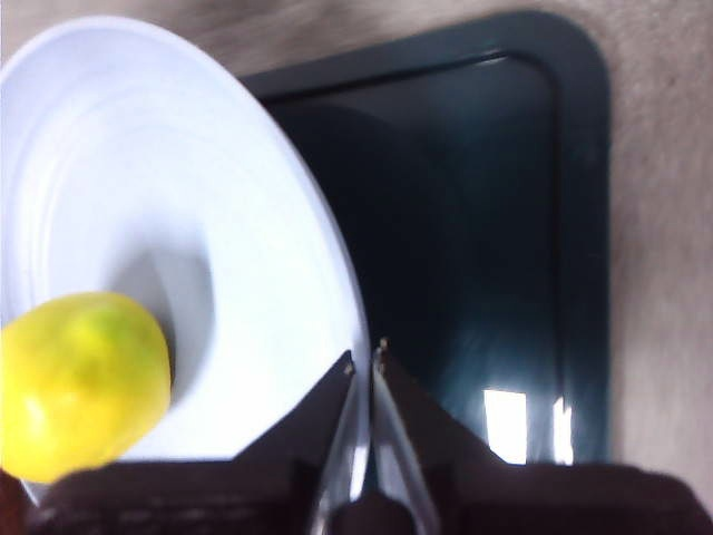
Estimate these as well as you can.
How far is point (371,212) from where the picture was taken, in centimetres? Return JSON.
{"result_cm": 16.6}
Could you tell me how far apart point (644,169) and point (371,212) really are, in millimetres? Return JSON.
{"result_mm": 79}
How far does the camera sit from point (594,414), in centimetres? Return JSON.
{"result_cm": 13.8}
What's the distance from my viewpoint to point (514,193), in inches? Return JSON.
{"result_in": 5.7}
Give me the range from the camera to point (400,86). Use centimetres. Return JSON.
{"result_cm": 15.8}
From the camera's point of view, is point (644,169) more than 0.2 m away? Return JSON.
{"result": false}
